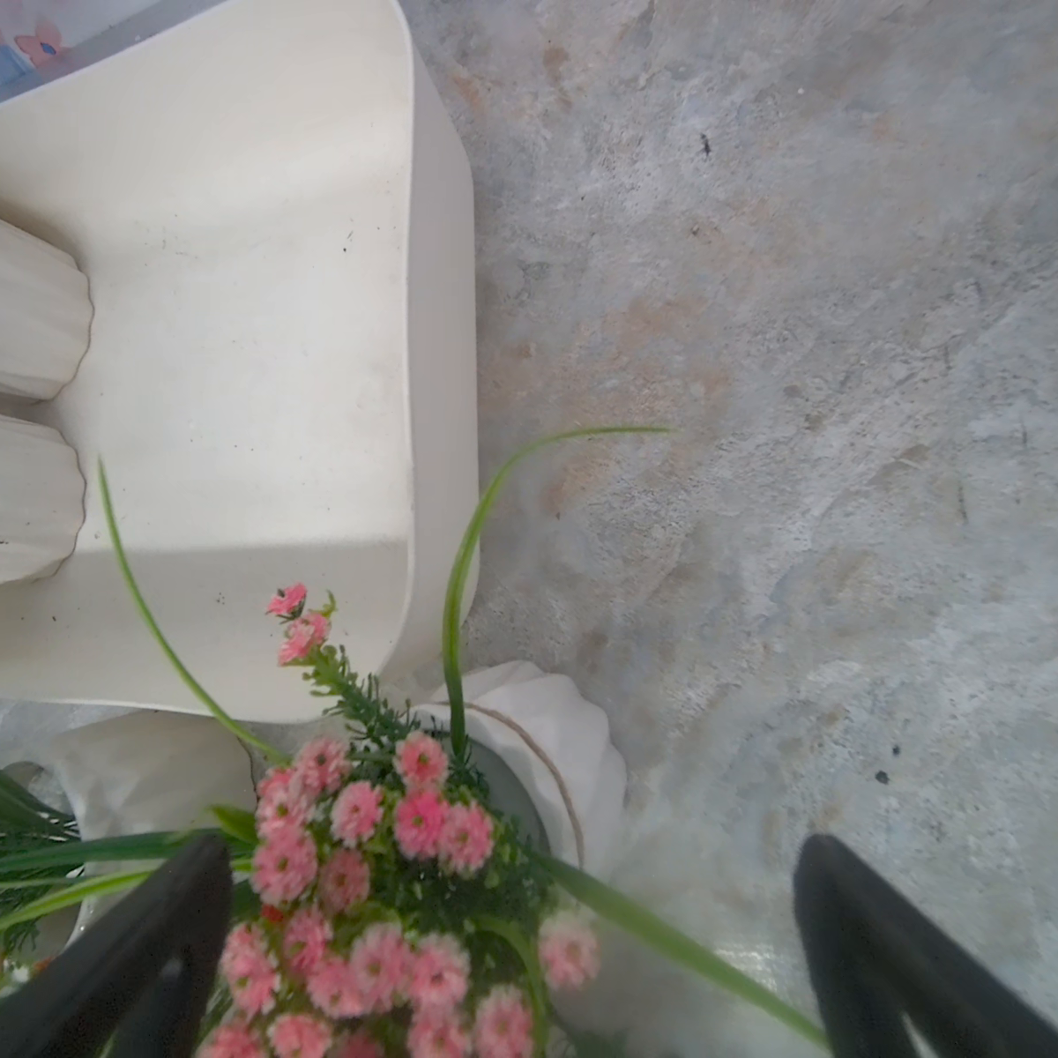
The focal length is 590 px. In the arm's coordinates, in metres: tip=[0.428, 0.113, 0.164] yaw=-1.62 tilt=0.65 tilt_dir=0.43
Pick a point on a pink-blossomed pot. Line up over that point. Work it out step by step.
Pink-blossomed pot: at (555, 721)
Spot straight below the gripper: (653, 702)
Gap right in the picture ≈ -0.025 m
Gap up in the picture ≈ 0.002 m
Picture right, in the arm's axes = (cos(yaw), sin(yaw)) = (cos(-1.62), sin(-1.62)) = (-0.049, -0.999)
Picture up, in the arm's axes = (-sin(yaw), cos(yaw)) = (0.999, -0.049)
Move = gap right × picture right + gap up × picture up = -0.025 × (-0.049, -0.999) + 0.002 × (0.999, -0.049) = (0.003, 0.025) m
New position = tip + move = (0.428, 0.113) + (0.003, 0.025) = (0.431, 0.138) m
Distance to move = √(0.003² + 0.025²) = 0.025 m
Already lined up (within 0.02 m)? 0.025 ≥ 0.02, so no
